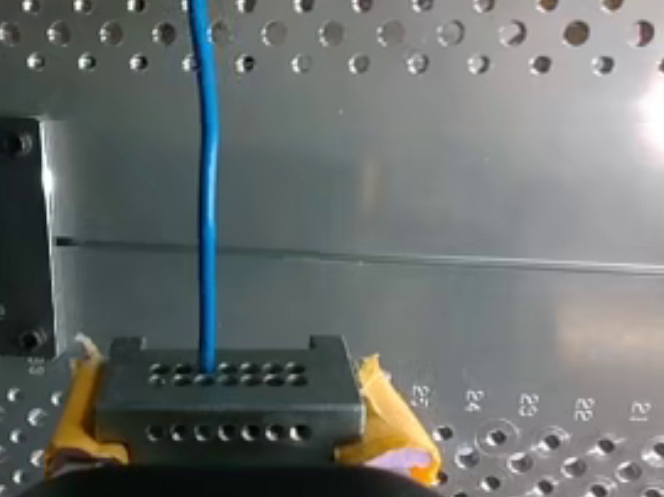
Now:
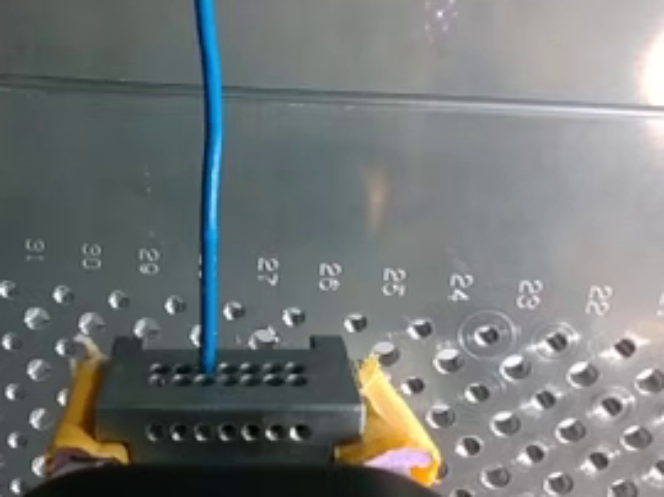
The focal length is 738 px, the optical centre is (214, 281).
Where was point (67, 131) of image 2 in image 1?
[156, 280]
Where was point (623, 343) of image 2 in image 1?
[604, 441]
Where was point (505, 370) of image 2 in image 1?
[511, 464]
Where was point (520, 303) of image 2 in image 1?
[521, 412]
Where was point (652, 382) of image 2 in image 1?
[630, 472]
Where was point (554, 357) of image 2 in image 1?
[550, 454]
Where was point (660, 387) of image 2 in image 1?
[636, 476]
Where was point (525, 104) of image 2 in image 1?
[517, 262]
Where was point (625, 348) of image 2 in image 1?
[606, 445]
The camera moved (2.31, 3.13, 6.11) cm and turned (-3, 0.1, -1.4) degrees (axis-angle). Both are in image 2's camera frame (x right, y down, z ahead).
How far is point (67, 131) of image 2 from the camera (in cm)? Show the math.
Same point in image 1: (156, 280)
Lens distortion: small
Without the rotation = (156, 280) rotated by (3, -0.1, 1.4) degrees = (155, 240)
Shift in y = 240 - 131 = 109 px
Pixels from centre = 240 - 281 = -41 px
Depth = (focal length * move down - pixels from centre * move ahead) / shift = (738 * 3.13 - (-41) * 6.11) / 109 = (2309.94 - (-250.51)) / 109 = 2560.45 / 109 = 23.5 cm
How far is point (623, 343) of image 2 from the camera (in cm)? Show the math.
Same point in image 1: (604, 441)
Lens distortion: small
Without the rotation = (604, 441) rotated by (3, -0.1, 1.4) degrees = (595, 410)
Shift in y = 410 - 343 = 67 px
Pixels from centre = 410 - 281 = 129 px
Depth = (focal length * move down - pixels from centre * move ahead) / shift = (738 * 3.13 - 129 * 6.11) / 67 = (2309.94 - 788.19) / 67 = 1521.75 / 67 = 22.7 cm
